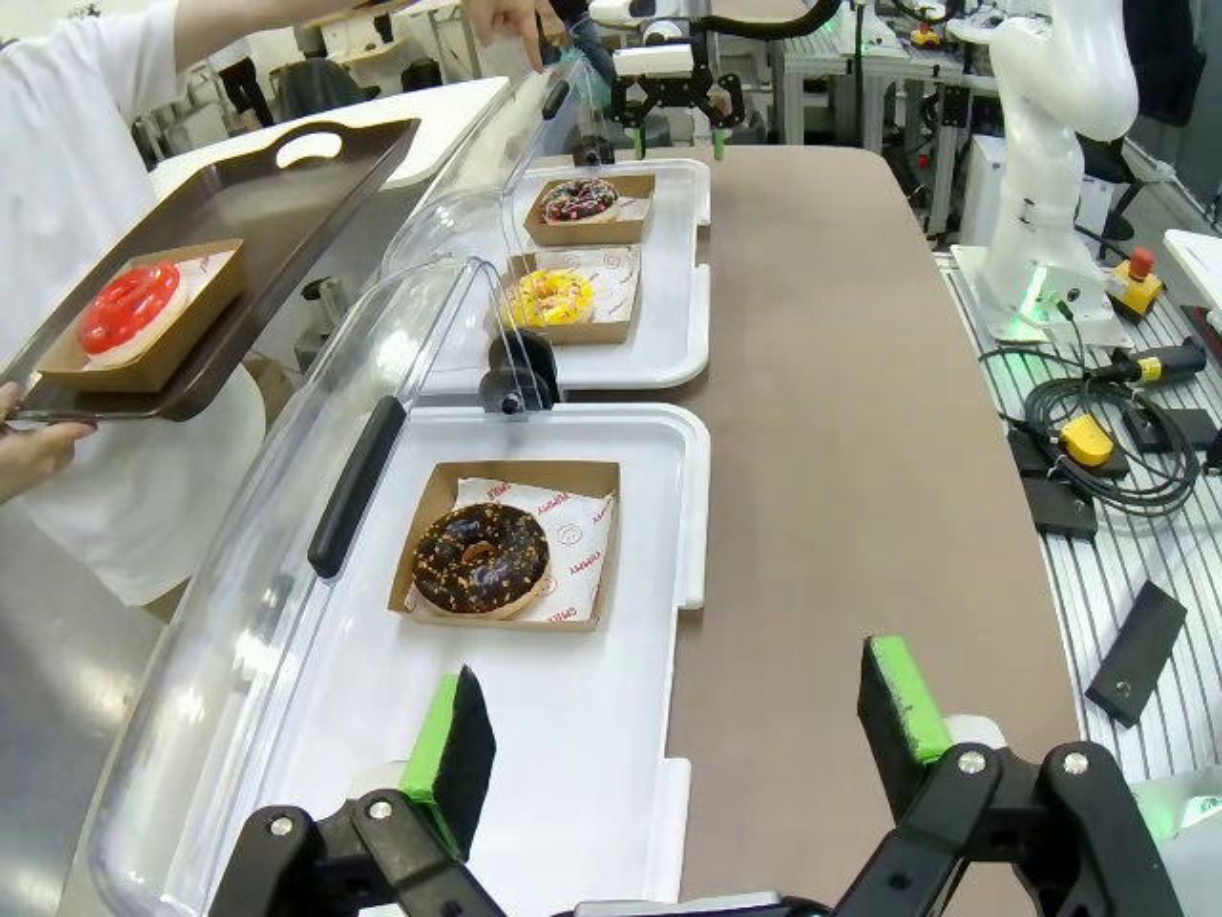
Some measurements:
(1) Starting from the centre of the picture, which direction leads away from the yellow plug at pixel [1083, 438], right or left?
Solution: left
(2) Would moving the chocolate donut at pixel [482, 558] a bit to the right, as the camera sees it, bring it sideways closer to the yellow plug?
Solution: yes
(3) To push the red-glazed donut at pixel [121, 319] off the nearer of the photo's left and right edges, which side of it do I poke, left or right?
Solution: right
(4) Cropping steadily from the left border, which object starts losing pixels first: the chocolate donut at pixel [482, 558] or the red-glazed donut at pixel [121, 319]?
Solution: the red-glazed donut
